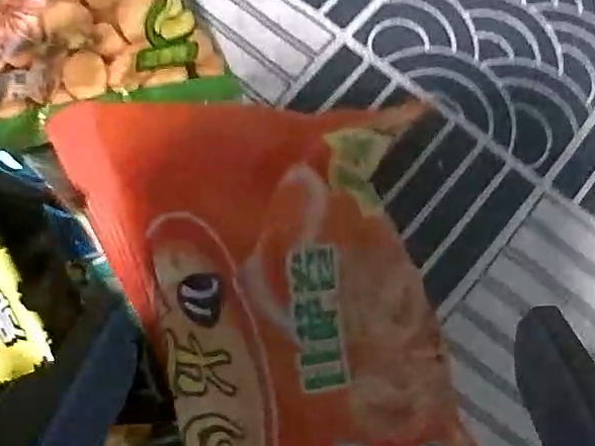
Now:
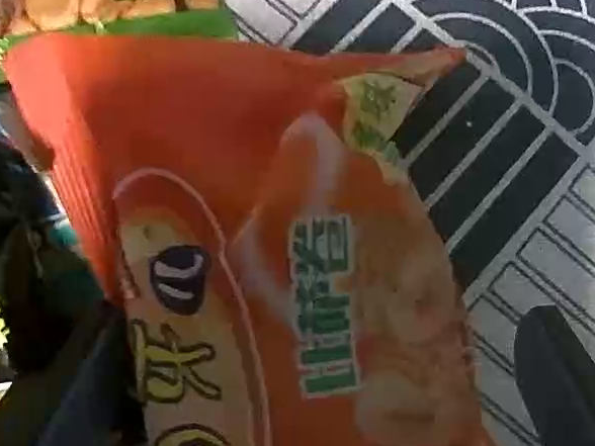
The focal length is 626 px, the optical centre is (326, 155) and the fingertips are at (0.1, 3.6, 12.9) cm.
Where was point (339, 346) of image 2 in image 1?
[330, 351]
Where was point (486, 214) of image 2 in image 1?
[456, 240]
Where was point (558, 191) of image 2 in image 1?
[518, 218]
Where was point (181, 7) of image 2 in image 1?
[192, 75]
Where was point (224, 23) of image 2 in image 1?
[229, 88]
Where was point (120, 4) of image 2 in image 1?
[142, 74]
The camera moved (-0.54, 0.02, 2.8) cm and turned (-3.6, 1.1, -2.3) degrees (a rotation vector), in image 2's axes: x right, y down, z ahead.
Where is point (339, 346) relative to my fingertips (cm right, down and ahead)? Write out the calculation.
Match in image 1: (330, 351)
Lens distortion: small
With the camera's turn undone = (330, 351) rotated by (3.6, -1.1, 2.3) degrees = (311, 308)
Parallax in y = 308 - 346 = -38 px
Pixels from centre = 308 - 155 = 153 px
Depth = (focal length × move down - pixels from centre × move ahead) / parallax = (626 × 0.02 - 153 × 2.8) / (-38) = (12.52 - 428.4) / (-38) = -415.88 / (-38) = 10.9 cm
Right of the camera = (x - centre x) × depth / focal length = (339 - 326) × 10.9 / 626 = 0.2 cm
Down from the camera = (y - centre y) × depth / focal length = (346 - 155) × 10.9 / 626 = 3.3 cm
Offset = (right, down, depth) - fingertips = (0.2, 3.3, 10.9) - (0.1, 3.6, 12.9) = (0.1, -0.3, -2.0) cm
Between the fingers? yes
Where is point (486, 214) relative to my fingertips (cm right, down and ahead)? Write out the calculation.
Match in image 1: (456, 240)
Lens distortion: small
With the camera's turn undone = (456, 240) rotated by (3.6, -1.1, 2.3) degrees = (440, 205)
Parallax in x = 440 - 486 = -46 px
Pixels from centre = 440 - 326 = 114 px
Depth = (focal length × move right - pixels from centre × move ahead) / parallax = (626 × (-0.54) - 114 × 2.8) / (-46) = (-338.04 - 319.2) / (-46) = -657.24 / (-46) = 14.3 cm
Right of the camera = (x - centre x) × depth / focal length = (486 - 326) × 14.3 / 626 = 3.7 cm
Down from the camera = (y - centre y) × depth / focal length = (214 - 155) × 14.3 / 626 = 1.3 cm
Offset = (right, down, depth) - fingertips = (3.7, 1.3, 14.3) - (0.1, 3.6, 12.9) = (3.6, -2.3, 1.4) cm
Between the fingers? no
